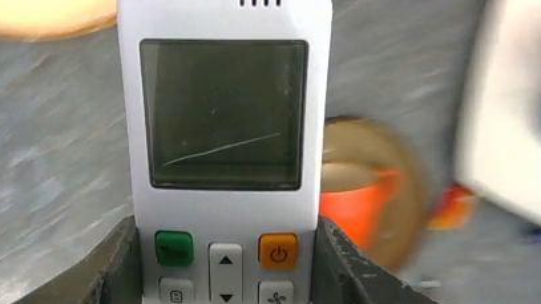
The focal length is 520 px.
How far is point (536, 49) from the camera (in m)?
0.457
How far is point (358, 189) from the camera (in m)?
0.320
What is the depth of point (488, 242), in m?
0.432
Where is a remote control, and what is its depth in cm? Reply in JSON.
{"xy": [225, 39], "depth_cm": 11.3}
